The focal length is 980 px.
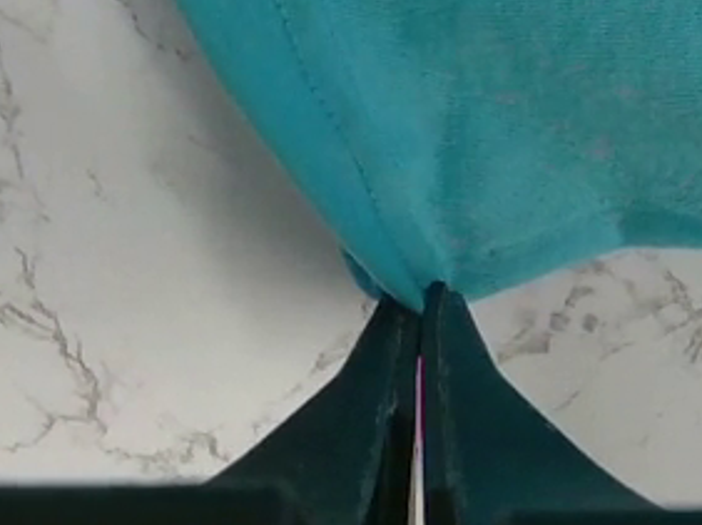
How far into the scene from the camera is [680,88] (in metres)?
0.128

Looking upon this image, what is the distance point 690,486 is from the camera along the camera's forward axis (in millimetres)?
191

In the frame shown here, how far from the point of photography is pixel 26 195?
14.6 centimetres

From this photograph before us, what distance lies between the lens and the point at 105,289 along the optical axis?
0.520 feet

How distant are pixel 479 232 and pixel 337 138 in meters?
0.027

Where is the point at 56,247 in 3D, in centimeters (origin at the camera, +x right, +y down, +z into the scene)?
(-4.5, -0.3, 15.3)

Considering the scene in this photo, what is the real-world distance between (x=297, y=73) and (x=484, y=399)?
51mm

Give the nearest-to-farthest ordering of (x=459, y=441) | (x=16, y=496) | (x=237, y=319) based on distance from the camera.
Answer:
(x=16, y=496) → (x=459, y=441) → (x=237, y=319)

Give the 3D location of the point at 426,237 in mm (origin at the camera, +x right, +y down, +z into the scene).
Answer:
(11, -4, 144)

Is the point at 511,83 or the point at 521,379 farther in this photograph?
the point at 521,379

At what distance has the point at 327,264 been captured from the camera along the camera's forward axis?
0.507 ft

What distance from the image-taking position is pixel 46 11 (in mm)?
127

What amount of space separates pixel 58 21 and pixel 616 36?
73mm

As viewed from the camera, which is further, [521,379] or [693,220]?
[521,379]

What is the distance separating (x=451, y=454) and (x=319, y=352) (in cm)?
8.2

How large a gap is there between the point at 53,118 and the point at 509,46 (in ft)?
0.208

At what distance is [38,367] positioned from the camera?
0.557 feet

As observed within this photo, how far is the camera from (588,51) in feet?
0.411

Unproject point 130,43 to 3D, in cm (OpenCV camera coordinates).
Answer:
(-2.9, -2.9, 13.0)

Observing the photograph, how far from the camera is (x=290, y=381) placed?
172 millimetres

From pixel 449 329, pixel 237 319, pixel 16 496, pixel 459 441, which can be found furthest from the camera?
pixel 237 319

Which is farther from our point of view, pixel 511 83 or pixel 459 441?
pixel 511 83
